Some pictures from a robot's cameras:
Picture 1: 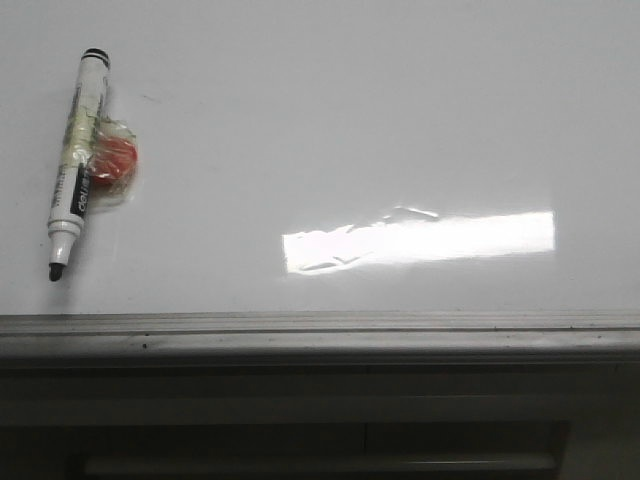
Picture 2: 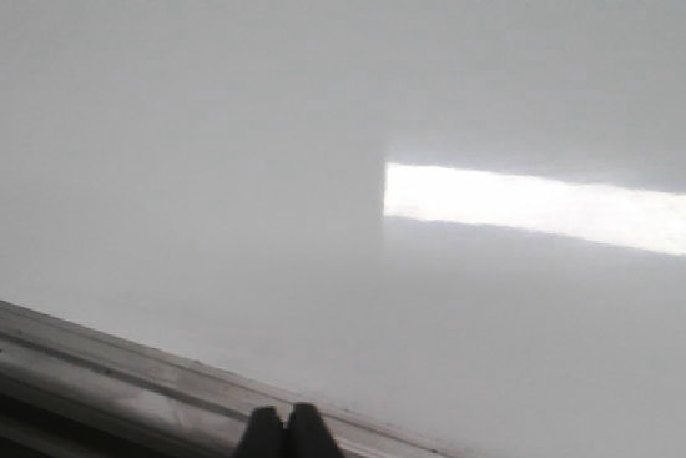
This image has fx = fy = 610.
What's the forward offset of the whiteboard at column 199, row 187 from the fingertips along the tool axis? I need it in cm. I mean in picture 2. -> 9.0
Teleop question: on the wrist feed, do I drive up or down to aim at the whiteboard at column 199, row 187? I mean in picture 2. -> up
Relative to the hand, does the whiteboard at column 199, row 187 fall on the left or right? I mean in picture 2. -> left
